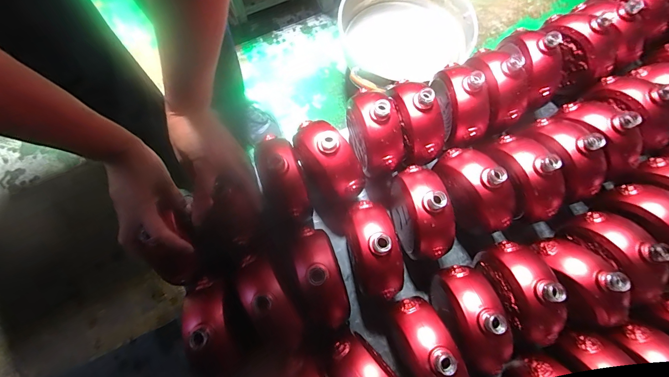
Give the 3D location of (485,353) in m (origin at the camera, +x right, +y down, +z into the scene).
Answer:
(0.194, 0.211, 0.422)

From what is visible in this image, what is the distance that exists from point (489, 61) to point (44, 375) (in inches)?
43.44

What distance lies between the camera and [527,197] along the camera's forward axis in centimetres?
47.9

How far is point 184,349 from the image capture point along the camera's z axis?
73.1cm

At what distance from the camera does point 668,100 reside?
48.3 centimetres

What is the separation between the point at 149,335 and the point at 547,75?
0.944 m

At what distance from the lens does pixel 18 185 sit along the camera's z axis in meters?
0.842

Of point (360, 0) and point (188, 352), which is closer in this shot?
point (188, 352)

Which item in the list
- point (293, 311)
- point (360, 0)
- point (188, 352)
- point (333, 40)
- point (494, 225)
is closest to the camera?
point (293, 311)

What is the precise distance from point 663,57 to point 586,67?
14.2 cm

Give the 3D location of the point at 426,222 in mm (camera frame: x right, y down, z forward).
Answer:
(124, 46, 444)

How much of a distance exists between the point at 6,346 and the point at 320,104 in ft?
3.090

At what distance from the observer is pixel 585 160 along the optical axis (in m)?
0.469

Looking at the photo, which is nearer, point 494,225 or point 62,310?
point 494,225

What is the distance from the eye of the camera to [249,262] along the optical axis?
17.71 inches

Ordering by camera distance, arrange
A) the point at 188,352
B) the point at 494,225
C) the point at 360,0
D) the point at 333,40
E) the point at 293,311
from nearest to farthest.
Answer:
1. the point at 293,311
2. the point at 494,225
3. the point at 188,352
4. the point at 360,0
5. the point at 333,40

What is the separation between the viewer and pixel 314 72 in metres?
0.966

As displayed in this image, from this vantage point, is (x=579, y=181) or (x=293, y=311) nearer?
(x=293, y=311)

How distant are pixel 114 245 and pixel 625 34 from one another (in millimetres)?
1136

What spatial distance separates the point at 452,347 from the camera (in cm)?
40.3

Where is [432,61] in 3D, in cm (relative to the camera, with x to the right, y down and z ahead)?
(27.4, -35.5, 92.2)

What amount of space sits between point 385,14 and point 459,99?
0.616m

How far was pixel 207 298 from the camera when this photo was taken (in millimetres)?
434
